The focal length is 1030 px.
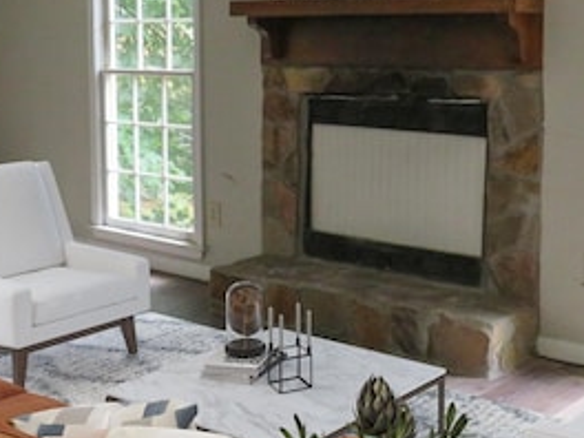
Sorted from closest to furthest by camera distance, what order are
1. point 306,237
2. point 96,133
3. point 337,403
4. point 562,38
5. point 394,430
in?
point 394,430 < point 337,403 < point 562,38 < point 306,237 < point 96,133

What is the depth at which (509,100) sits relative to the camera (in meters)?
4.36

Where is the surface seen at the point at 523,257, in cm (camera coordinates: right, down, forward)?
(98, 16, 444)

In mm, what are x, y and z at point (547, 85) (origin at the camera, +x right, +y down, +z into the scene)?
(1061, -559, 4285)

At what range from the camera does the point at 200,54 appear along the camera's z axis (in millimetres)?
5476

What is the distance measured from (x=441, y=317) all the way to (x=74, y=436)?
102 inches

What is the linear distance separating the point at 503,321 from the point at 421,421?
696 mm

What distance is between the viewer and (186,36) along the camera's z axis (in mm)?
5647

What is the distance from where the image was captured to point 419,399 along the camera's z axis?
3866 mm

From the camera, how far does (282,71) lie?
5.09m

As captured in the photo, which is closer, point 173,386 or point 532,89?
point 173,386

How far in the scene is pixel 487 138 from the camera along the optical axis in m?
4.45

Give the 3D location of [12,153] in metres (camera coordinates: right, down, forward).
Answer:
(-1.84, -0.43, 6.66)

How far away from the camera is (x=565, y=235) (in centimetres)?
434

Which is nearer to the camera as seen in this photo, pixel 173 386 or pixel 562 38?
pixel 173 386

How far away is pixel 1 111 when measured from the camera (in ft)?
21.9

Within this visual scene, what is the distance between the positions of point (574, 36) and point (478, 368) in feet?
4.56

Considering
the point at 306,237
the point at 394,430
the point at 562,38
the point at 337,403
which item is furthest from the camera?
the point at 306,237

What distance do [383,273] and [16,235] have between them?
1.67m

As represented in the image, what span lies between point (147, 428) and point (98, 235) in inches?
174

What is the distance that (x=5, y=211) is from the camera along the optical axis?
4268 mm

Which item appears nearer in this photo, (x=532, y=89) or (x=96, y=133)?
(x=532, y=89)

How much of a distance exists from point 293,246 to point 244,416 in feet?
7.38
